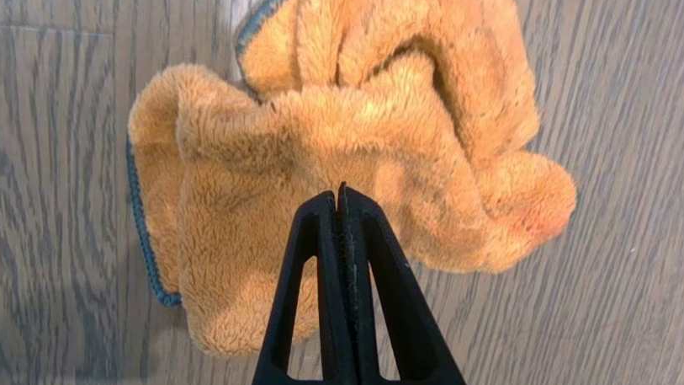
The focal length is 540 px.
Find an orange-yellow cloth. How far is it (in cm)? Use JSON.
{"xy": [342, 135], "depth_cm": 17.6}
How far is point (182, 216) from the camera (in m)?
0.210
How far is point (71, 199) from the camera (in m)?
0.234
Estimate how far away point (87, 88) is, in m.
0.221
